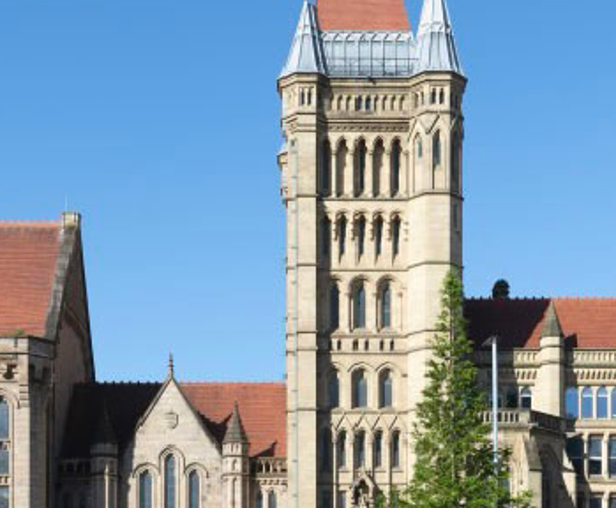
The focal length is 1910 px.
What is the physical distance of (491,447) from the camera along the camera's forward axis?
61304 millimetres

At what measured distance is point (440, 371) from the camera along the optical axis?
5861cm

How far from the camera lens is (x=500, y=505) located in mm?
57549

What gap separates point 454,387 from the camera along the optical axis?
58269 millimetres

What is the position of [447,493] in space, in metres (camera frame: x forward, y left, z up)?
(57.01, -4.17, -7.15)

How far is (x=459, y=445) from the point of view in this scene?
57640 millimetres

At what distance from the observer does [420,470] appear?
57974 millimetres

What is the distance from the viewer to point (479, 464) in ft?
191

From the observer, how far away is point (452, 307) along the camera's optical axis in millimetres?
60433

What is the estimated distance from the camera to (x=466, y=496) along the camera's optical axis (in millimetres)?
57450
